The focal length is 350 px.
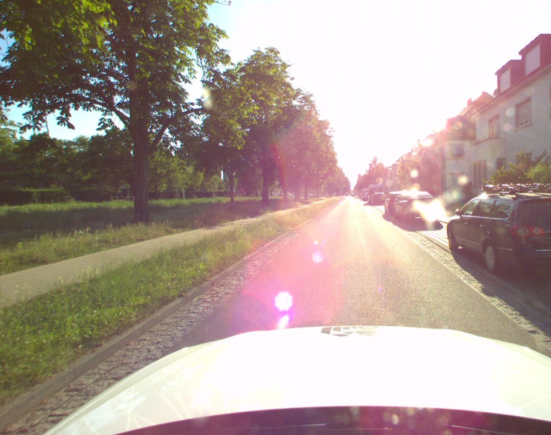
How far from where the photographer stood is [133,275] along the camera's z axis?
6.54m

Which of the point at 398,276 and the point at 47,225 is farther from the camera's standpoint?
the point at 47,225

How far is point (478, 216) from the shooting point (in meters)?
6.81

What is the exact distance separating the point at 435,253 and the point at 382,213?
1805cm

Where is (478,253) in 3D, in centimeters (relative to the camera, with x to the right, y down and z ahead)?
(412, 74, 657)

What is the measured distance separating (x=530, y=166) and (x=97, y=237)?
16454mm

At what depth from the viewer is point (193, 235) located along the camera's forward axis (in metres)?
13.2

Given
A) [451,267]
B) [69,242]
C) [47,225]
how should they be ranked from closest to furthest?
[451,267]
[69,242]
[47,225]

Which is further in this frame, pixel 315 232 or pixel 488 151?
pixel 488 151

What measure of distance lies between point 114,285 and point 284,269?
2979mm

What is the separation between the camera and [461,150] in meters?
33.4

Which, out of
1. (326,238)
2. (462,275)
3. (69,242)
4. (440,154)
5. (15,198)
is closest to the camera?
(462,275)

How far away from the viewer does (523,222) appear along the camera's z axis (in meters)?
5.15

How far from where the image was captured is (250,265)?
326 inches

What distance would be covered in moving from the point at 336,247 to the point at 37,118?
10.6 metres

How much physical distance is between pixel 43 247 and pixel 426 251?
30.2 ft

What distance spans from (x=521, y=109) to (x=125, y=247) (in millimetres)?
20934

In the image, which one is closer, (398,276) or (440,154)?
(398,276)

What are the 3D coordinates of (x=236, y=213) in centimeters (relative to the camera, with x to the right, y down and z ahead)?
(-201, -27, 2109)

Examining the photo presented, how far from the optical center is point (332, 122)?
43309mm

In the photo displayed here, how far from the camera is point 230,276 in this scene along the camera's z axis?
724cm

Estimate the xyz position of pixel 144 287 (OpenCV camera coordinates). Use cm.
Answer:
(-189, 103, 597)

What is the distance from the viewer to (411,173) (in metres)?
36.7
